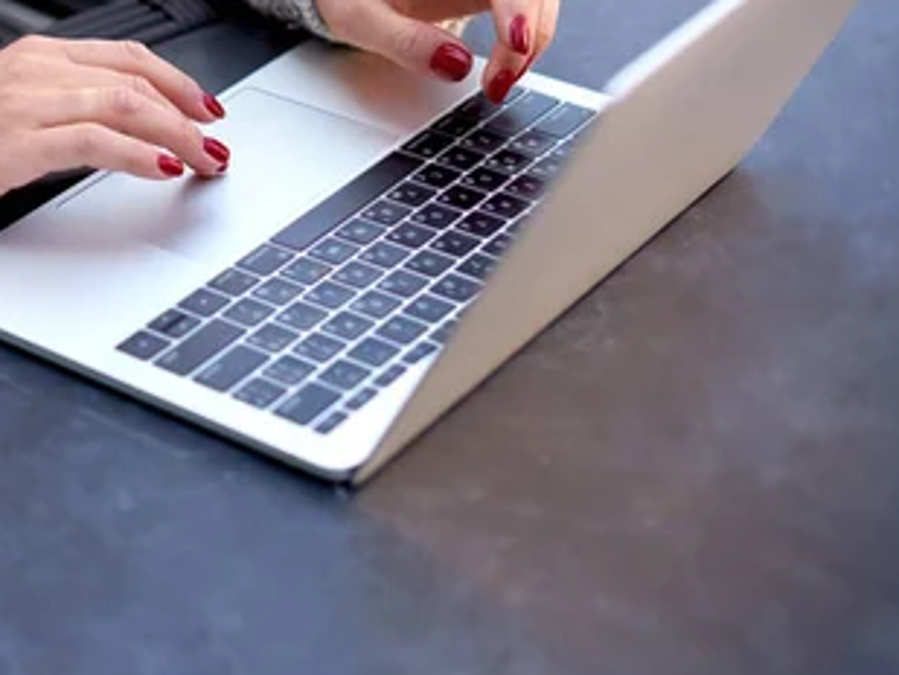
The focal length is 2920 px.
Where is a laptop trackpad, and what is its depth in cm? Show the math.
Pixel: (240, 196)
Edge pixels: (65, 225), (388, 132)
Apparent size = sqrt((388 - 65)^2 + (225 - 132)^2) = 336 px
Physical size: about 16.4 cm
Distance = focal length * physical size / apparent size = 2920 * 16.4 / 336 = 142.5 cm
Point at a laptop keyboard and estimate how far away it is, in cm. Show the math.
Pixel: (368, 266)
Edge pixels: (205, 382), (583, 109)
Apparent size = sqrt((583 - 205)^2 + (382 - 109)^2) = 466 px
Physical size: about 21.5 cm
Distance = focal length * physical size / apparent size = 2920 * 21.5 / 466 = 134.7 cm
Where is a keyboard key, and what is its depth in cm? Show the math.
Pixel: (347, 202)
Edge pixels: (280, 245), (411, 155)
Apparent size = sqrt((411 - 280)^2 + (245 - 155)^2) = 159 px
Physical size: about 7.7 cm
Distance = focal length * physical size / apparent size = 2920 * 7.7 / 159 = 141.4 cm
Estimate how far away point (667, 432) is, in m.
1.253
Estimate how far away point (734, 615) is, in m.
1.161
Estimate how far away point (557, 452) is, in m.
1.244
